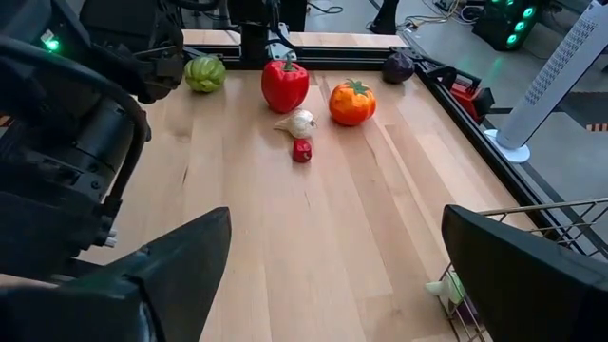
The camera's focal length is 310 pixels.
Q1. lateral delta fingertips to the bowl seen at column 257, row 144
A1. I can't find the bowl in this picture.

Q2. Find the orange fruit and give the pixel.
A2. column 351, row 103

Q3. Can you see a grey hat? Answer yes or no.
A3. no

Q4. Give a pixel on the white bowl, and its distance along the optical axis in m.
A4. I can't tell, because I don't see any white bowl.

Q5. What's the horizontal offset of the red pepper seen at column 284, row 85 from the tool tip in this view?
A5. 0.043 meters left, approximately.

